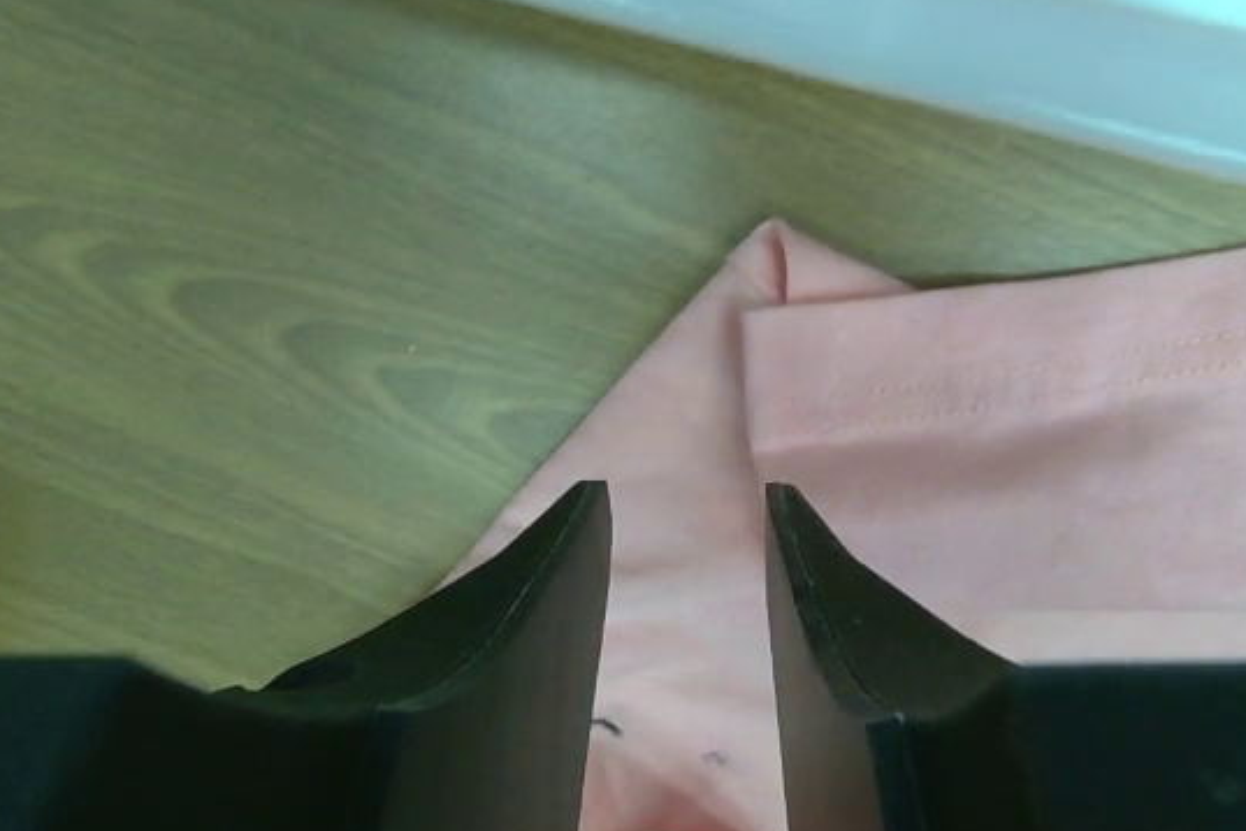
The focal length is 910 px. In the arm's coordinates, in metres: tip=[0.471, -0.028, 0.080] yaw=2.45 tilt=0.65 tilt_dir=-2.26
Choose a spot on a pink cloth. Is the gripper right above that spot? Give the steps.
Pink cloth: pixel (1193, 458)
Spot straight below the gripper: (696, 414)
Offset right in the picture: about 0.113 m
Offset up in the picture: about -0.010 m
Picture right, in the arm's axes = (cos(yaw), sin(yaw)) = (cos(2.45), sin(2.45)) = (-0.770, 0.638)
Picture up, in the arm's axes = (-sin(yaw), cos(yaw)) = (-0.638, -0.770)
Move = offset right * picture right + offset up * picture up = 0.113 * (-0.770, 0.638) + (-0.010) * (-0.638, -0.770) = (-0.081, 0.080) m
New position = tip + move = (0.471, -0.028) + (-0.081, 0.080) = (0.390, 0.052) m
Distance to move = sqrt((-0.081)^2 + 0.080^2) = 0.114 m
Lined up (within 0.02 m)? 0.114 >= 0.02, so no
